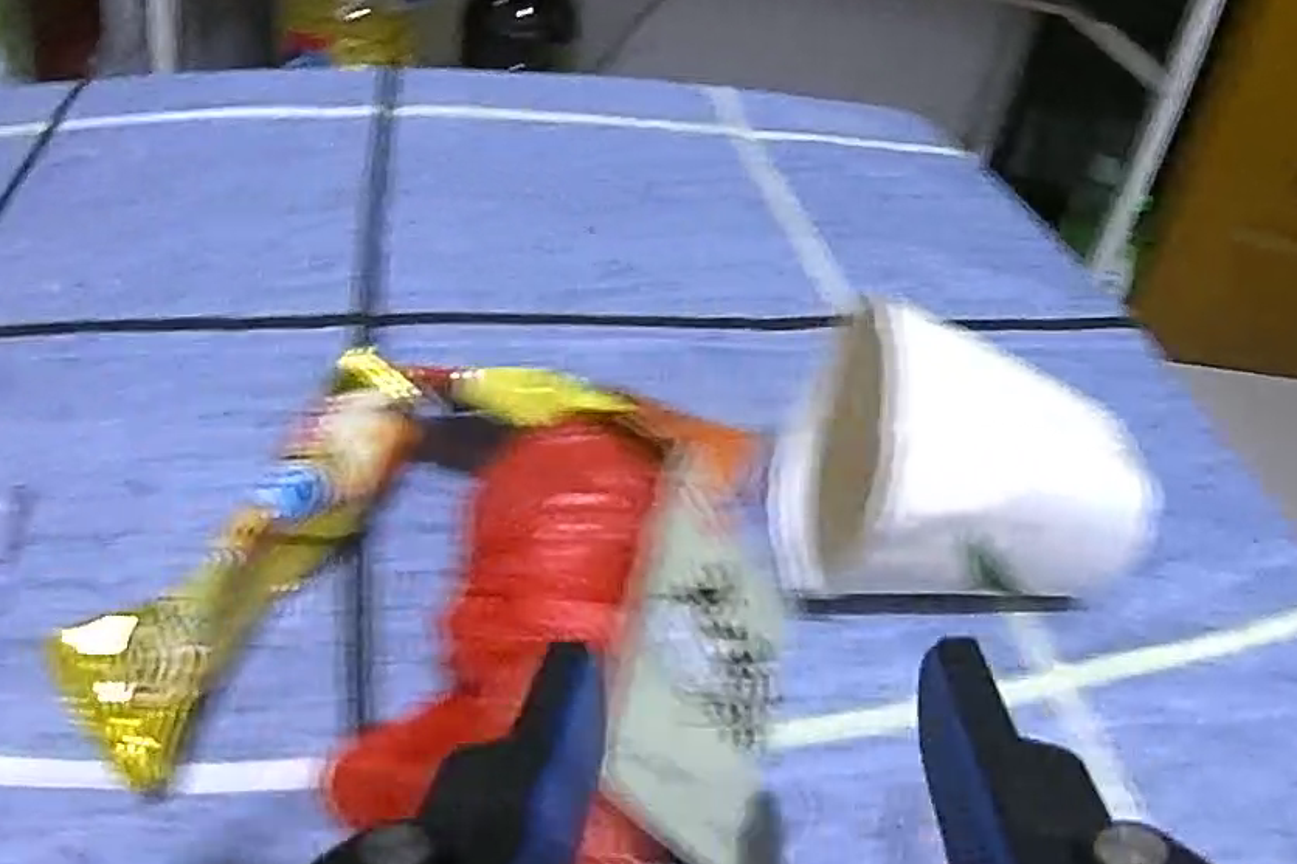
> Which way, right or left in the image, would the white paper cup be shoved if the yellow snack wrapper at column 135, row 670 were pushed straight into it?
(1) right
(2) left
1
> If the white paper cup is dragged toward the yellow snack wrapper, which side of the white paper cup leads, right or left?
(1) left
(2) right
1
